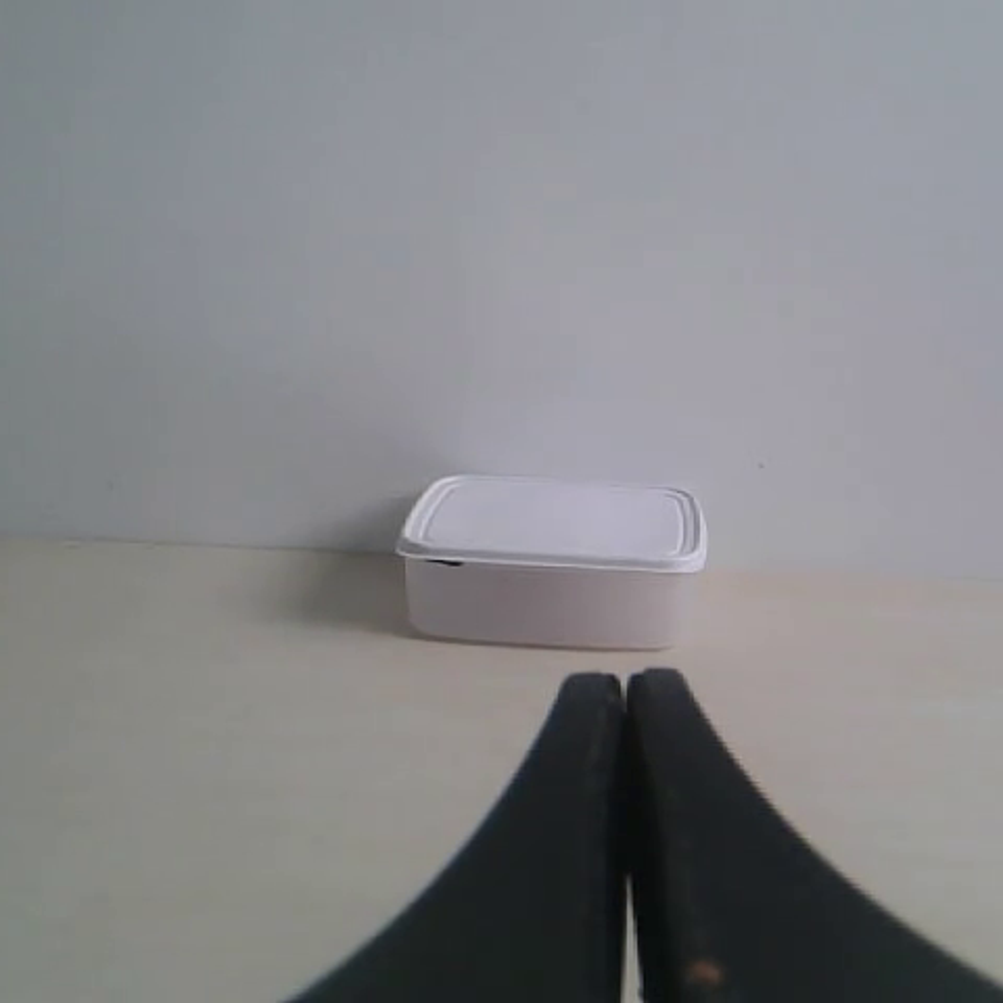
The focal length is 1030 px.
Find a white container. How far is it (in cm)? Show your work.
Position in the image: (515, 558)
Edge pixels: (397, 552), (695, 573)
Size in the image = √((695 − 397)² + (573 − 552)²) = 299 px
Physical size ≈ 17.6 cm
Depth = focal length × physical size ÷ size in the image = 1030 × 17.6 ÷ 299 = 60.6 cm
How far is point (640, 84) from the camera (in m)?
0.632
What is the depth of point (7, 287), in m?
0.690
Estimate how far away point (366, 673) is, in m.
0.593
